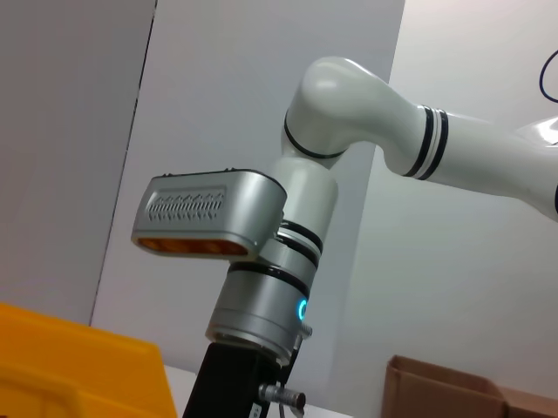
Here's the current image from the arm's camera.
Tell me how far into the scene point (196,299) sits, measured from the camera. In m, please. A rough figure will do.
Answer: 0.89 m
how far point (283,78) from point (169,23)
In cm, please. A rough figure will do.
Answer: 22 cm
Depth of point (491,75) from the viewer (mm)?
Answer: 2745 mm
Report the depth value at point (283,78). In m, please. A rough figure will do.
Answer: 0.89 m
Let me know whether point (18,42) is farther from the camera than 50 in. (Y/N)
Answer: N
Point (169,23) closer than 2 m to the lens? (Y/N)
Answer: Y
